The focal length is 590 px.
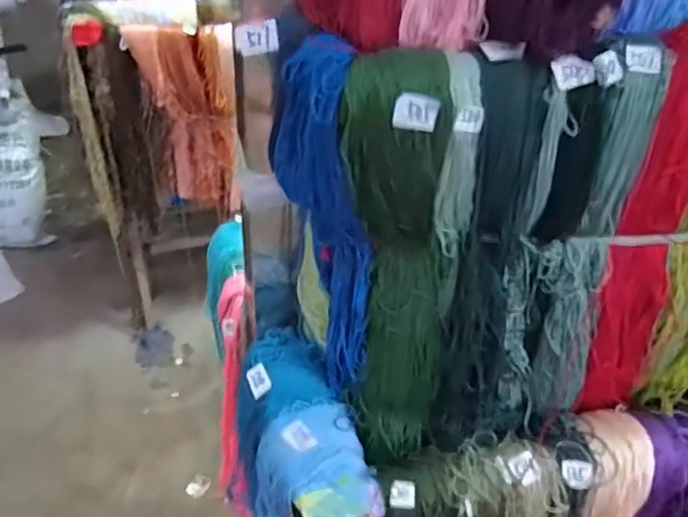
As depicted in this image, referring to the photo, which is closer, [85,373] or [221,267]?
[221,267]

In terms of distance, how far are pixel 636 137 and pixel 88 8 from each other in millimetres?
1515

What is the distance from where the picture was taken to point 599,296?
20.43 inches

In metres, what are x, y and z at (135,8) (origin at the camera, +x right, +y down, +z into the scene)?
(-0.565, -0.676, 1.605)

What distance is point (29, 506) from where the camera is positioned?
1495 mm

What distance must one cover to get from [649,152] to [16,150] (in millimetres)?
2336

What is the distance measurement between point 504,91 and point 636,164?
0.136 metres

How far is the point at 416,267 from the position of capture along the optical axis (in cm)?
48.3

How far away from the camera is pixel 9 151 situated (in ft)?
7.265

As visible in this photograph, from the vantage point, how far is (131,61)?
5.058ft

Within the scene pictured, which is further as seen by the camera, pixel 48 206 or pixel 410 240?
pixel 48 206

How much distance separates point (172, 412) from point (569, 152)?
4.777 ft

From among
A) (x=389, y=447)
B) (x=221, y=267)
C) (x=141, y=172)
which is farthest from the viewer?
(x=141, y=172)

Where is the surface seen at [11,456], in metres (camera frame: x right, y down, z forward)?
(-0.894, 0.530, 1.592)

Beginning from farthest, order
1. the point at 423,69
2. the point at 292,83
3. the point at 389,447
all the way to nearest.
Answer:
the point at 389,447, the point at 292,83, the point at 423,69

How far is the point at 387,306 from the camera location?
1.620 ft

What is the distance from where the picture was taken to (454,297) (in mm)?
499

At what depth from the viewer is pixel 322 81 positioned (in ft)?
1.269

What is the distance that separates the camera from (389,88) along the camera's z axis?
371 mm

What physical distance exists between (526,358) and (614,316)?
0.088 meters

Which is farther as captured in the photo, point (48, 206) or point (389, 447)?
point (48, 206)

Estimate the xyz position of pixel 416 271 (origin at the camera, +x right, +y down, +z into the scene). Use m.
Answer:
(0.059, 0.010, 0.485)

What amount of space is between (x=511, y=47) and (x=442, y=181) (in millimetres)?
98
